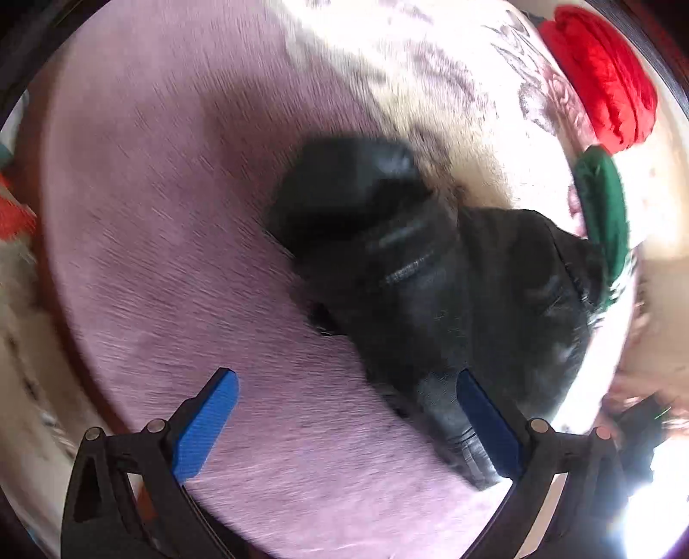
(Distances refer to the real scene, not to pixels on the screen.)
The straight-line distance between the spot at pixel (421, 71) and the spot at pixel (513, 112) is 6.4 inches.
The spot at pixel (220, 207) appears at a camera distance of 5.3 inches.
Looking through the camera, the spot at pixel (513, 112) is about 9.3 inches away.
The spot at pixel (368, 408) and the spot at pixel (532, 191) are 11.7 inches apart.
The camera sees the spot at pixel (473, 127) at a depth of 7.9 inches.
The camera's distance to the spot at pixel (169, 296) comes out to 5.0 inches.
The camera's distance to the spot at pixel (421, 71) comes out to 7.0 inches.
